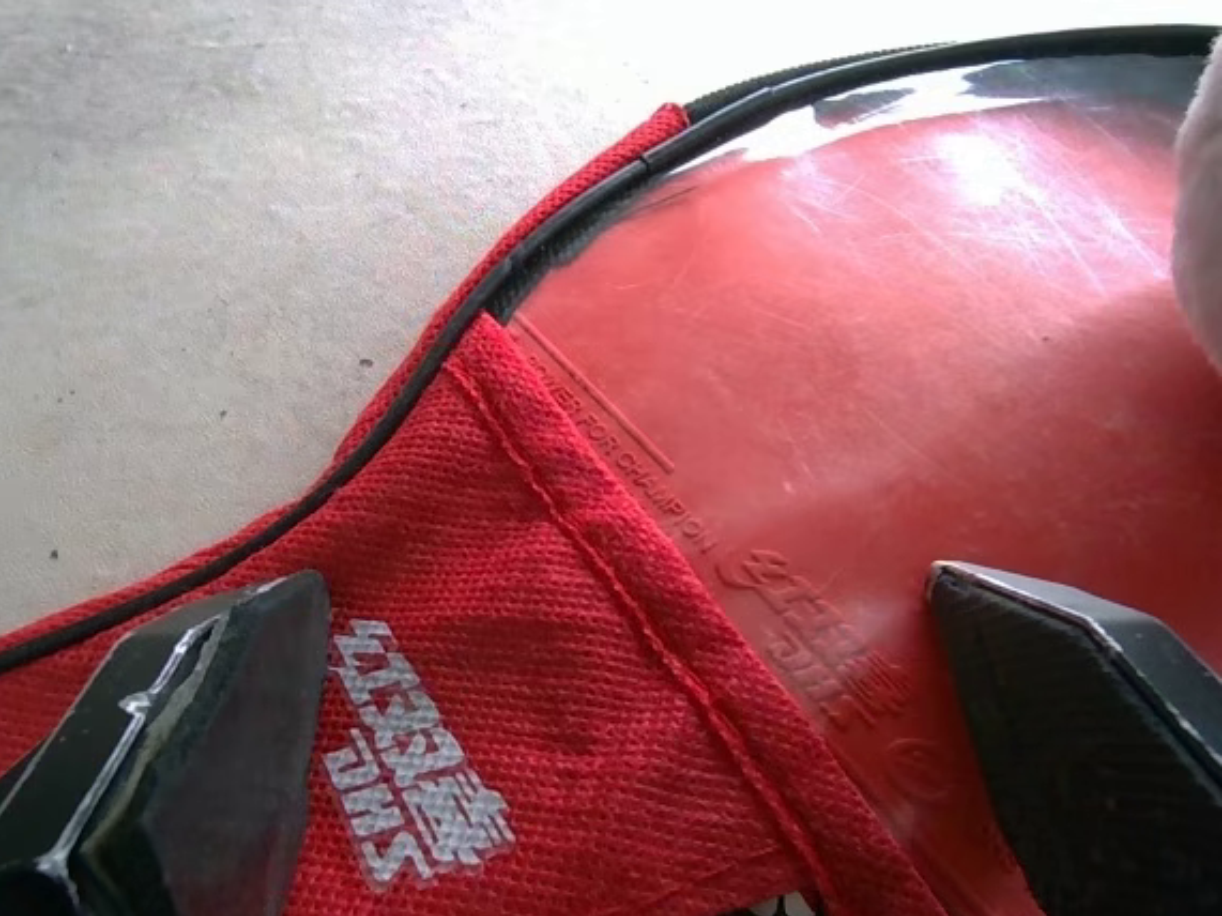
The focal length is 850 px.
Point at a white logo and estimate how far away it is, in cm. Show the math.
Position in the image: (420, 812)
Opposite edges: (339, 794), (442, 725)
Span in pixels = sqrt((442 - 339)^2 + (794 - 725)^2) = 124 px
Physical span ≈ 1.3 cm
Depth = focal length * physical span / span in pixels = 850 * 1.3 / 124 = 8.9 cm
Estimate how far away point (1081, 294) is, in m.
0.12
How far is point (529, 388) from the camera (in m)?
0.11
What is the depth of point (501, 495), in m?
0.11
